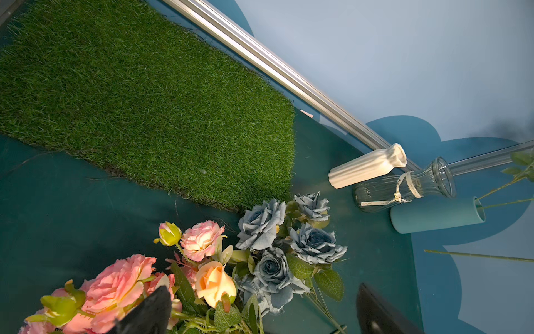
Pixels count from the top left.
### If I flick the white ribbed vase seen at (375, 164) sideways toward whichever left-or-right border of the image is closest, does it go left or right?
Right

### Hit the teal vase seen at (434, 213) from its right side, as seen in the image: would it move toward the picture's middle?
Yes

